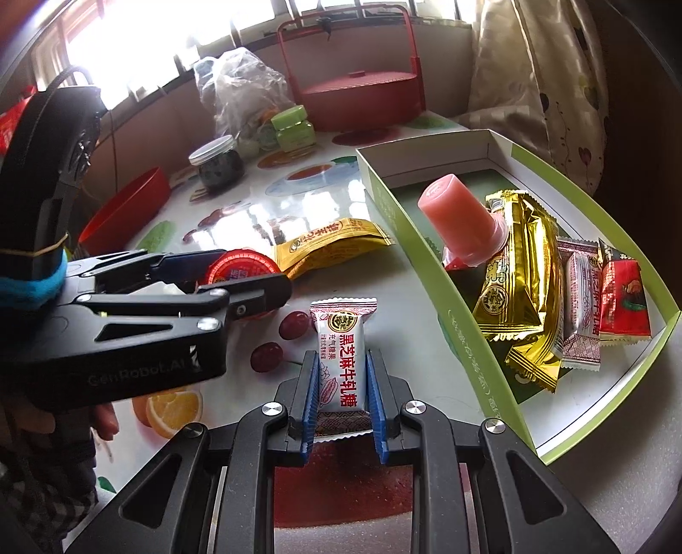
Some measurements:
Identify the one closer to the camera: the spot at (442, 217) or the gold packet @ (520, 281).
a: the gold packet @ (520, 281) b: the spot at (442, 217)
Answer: a: the gold packet @ (520, 281)
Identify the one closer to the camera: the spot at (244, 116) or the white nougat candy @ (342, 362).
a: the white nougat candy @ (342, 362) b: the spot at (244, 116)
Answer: a: the white nougat candy @ (342, 362)
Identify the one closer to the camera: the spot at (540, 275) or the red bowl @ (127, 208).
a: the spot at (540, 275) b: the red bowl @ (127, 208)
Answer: a: the spot at (540, 275)
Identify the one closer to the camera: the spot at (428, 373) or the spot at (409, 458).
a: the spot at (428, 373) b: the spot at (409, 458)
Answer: b: the spot at (409, 458)
